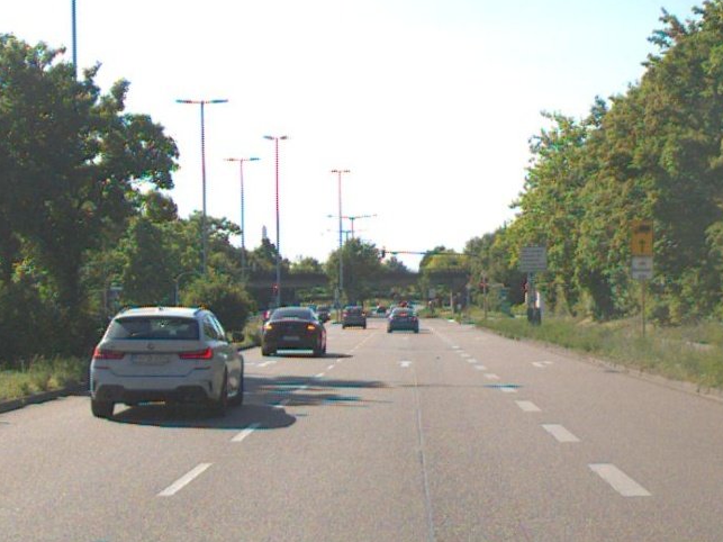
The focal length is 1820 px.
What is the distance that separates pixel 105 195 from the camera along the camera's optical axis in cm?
4344

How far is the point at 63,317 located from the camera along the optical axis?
125 feet

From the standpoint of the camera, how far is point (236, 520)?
13.5 metres

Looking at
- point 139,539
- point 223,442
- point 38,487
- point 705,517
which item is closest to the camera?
point 139,539

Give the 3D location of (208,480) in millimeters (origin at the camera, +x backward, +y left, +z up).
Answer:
(-16197, 1353, -1776)

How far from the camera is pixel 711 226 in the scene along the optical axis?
6419 cm

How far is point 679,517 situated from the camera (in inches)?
521

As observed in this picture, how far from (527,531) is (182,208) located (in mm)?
32509

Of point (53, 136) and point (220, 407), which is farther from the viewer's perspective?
point (53, 136)

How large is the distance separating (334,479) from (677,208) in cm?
4978

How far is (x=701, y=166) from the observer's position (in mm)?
64144

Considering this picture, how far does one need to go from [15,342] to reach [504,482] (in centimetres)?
2154

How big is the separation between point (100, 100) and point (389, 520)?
1037 inches

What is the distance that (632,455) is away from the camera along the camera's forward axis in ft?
62.1

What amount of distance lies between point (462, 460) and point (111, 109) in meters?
26.2

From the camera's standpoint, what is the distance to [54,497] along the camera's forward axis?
15.0 meters

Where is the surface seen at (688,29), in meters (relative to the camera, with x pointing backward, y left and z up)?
(-69.22, -12.54, 8.81)

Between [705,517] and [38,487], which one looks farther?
[38,487]

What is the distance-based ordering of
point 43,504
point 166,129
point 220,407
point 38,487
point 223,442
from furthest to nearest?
point 166,129, point 220,407, point 223,442, point 38,487, point 43,504

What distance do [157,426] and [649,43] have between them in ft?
161

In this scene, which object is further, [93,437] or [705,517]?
[93,437]

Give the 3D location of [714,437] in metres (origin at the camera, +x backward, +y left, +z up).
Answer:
(-21.28, -4.18, -1.88)

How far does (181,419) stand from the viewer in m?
25.0
